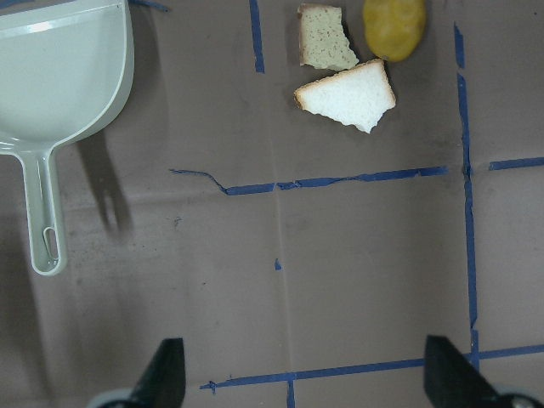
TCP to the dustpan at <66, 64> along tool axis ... 0.31 metres
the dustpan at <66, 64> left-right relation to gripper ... left
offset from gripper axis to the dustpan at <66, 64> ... left 0.25 metres / up 0.18 metres
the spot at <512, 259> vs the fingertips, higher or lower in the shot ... higher
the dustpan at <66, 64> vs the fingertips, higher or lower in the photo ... higher
